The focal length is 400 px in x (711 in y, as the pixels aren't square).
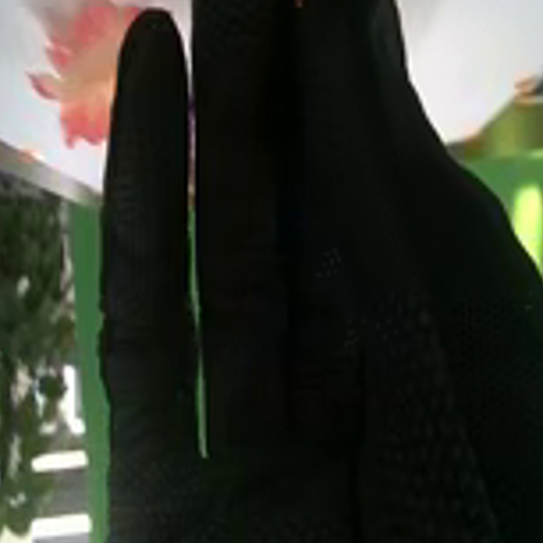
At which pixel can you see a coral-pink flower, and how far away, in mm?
[90, 69], 135 mm

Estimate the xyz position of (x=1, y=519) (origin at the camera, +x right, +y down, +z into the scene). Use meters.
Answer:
(-1.595, 0.825, 2.493)

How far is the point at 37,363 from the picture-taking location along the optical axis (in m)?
2.58

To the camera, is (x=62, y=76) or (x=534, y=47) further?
(x=534, y=47)

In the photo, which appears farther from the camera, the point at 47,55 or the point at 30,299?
the point at 30,299

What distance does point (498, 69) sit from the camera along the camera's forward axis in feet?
0.69

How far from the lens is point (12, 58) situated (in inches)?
6.22

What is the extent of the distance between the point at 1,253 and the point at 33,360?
409mm

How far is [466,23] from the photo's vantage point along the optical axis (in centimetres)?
16.9

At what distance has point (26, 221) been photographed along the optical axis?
2533 mm

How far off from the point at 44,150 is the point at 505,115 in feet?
1.00

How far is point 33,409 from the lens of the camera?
2.59 m

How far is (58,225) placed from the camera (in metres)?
2.67

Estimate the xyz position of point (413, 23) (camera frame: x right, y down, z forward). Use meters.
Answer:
(0.061, -0.060, 0.165)

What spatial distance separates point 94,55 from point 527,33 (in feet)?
0.61

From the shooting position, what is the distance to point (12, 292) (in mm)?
2475

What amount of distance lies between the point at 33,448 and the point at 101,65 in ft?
9.50
